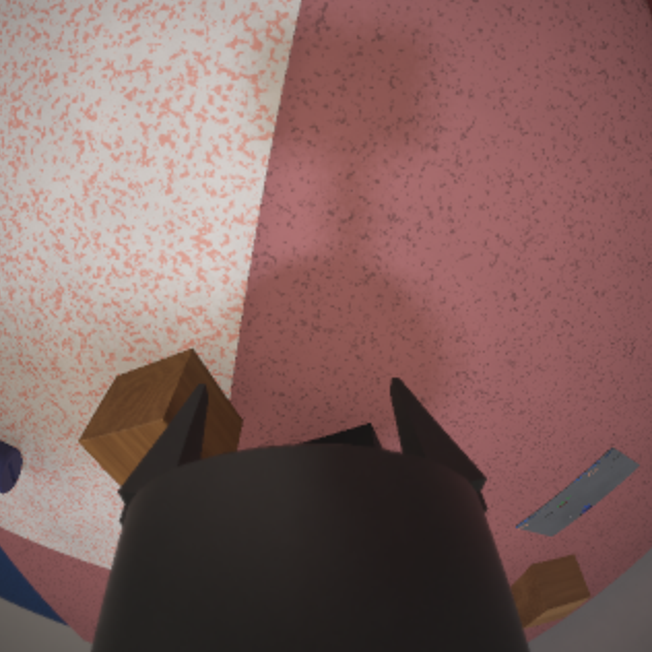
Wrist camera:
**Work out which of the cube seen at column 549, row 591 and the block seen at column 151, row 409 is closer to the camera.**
The block

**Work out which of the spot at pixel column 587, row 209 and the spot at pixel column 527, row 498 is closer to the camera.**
The spot at pixel column 587, row 209

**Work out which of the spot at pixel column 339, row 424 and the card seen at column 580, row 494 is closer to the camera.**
The spot at pixel column 339, row 424

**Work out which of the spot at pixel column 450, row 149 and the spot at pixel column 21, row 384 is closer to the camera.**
The spot at pixel column 450, row 149

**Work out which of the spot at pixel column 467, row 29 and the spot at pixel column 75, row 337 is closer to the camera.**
The spot at pixel column 467, row 29

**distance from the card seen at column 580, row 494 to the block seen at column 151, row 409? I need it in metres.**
Roughly 0.270 m

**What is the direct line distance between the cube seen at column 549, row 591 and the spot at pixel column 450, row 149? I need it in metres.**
Roughly 0.343 m

